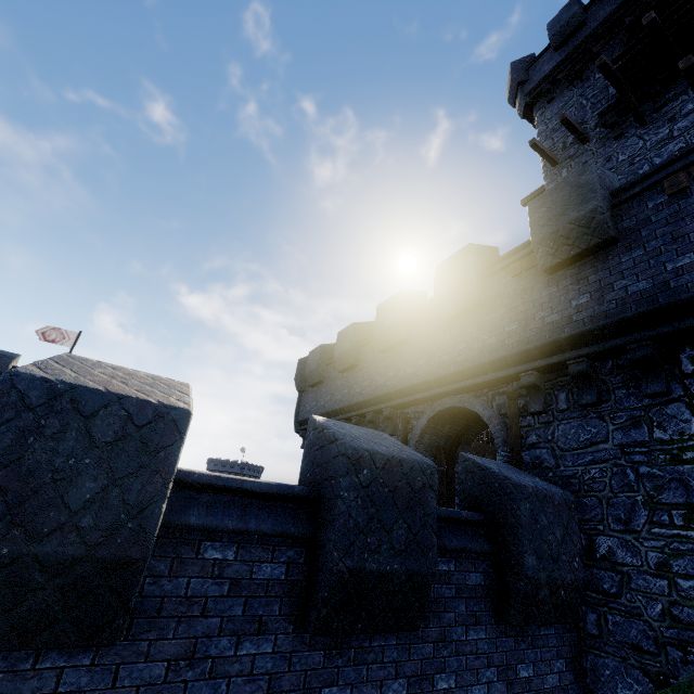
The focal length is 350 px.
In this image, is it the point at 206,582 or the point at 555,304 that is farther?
the point at 555,304

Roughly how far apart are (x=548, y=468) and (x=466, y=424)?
3.62 m

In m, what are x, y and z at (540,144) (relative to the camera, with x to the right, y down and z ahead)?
(7.94, -8.30, 14.24)

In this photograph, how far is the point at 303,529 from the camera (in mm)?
3754

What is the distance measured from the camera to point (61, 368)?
10.2ft

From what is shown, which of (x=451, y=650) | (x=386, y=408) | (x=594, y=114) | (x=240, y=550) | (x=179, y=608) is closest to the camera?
(x=179, y=608)

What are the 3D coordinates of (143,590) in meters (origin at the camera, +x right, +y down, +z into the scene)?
(-1.76, 2.11, 3.00)

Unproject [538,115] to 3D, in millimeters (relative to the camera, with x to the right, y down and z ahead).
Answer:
(9213, -11144, 16703)

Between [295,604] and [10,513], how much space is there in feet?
8.60

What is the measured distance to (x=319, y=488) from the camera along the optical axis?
408 centimetres

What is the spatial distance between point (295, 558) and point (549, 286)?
707 cm

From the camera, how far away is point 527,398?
756cm

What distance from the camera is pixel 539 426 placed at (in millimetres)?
7137

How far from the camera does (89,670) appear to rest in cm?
270

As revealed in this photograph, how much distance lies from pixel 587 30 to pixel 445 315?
15.9m

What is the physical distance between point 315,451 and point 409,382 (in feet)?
21.4

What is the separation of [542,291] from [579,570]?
517 centimetres

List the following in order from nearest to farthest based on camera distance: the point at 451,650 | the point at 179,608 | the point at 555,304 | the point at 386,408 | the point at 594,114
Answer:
1. the point at 179,608
2. the point at 451,650
3. the point at 555,304
4. the point at 386,408
5. the point at 594,114

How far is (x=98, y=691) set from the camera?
8.83ft

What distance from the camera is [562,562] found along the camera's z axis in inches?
198

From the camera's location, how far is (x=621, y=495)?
18.4 ft

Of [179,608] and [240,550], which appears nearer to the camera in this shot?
[179,608]

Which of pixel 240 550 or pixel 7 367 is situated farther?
pixel 7 367
